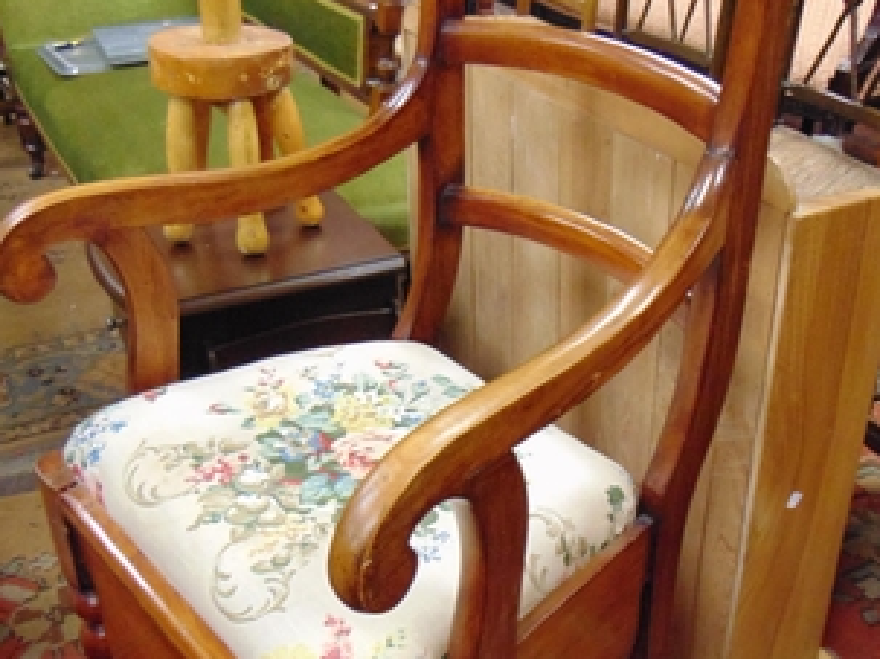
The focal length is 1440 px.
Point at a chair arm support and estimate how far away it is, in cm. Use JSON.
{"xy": [509, 413], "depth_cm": 92.6}
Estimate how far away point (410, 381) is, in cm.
130.1
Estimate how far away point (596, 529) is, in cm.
118.2
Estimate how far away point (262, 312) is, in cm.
163.1
